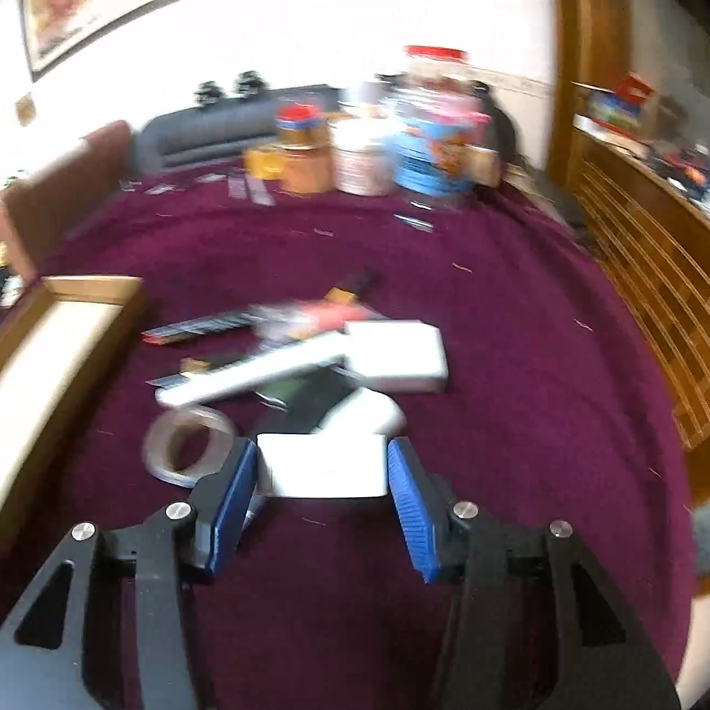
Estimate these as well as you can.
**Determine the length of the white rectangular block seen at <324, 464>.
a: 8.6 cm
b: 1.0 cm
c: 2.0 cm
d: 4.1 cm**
d

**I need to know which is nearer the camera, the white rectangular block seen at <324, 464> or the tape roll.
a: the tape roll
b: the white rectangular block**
b

